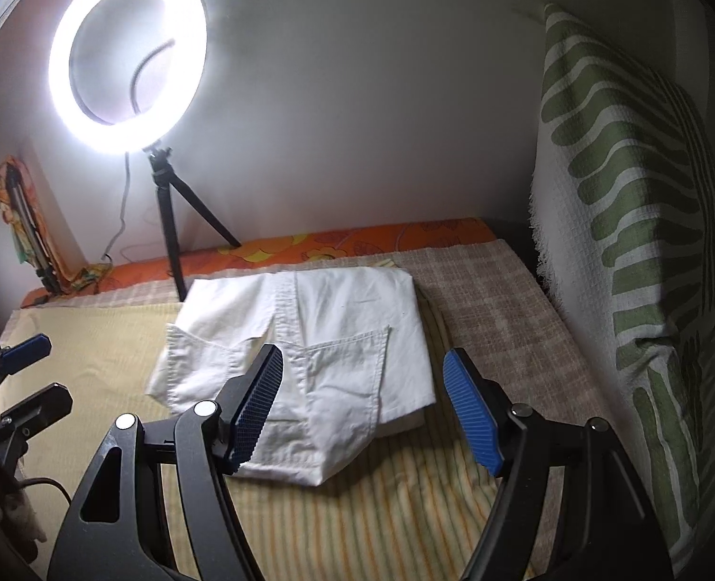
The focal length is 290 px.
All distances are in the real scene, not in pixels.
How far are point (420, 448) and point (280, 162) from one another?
38.2 cm

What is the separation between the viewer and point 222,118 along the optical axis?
31.0cm

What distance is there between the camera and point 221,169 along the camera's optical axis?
1.187 ft

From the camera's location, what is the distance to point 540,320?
29.9 cm

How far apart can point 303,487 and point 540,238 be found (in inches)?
16.54

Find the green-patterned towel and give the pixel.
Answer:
[625,223]

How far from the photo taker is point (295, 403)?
217mm

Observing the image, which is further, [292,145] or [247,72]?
[292,145]

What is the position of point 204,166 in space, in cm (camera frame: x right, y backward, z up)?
(-22.2, -35.2, 17.6)

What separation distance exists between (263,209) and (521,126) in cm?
42.8

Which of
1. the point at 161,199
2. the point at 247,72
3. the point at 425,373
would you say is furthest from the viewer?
the point at 161,199

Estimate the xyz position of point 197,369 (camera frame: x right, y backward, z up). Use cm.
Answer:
(-14.9, -23.8, -7.6)

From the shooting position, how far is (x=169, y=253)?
0.337 m

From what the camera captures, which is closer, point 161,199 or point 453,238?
point 161,199

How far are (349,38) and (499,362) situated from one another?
0.412 m

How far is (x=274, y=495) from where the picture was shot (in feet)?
0.620

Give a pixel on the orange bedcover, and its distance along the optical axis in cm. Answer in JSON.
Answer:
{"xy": [359, 242], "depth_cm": 43.5}

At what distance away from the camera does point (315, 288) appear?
299 millimetres

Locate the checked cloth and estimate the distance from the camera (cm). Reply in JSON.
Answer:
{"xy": [492, 304], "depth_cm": 32.3}

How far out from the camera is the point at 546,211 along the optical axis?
1.102 feet
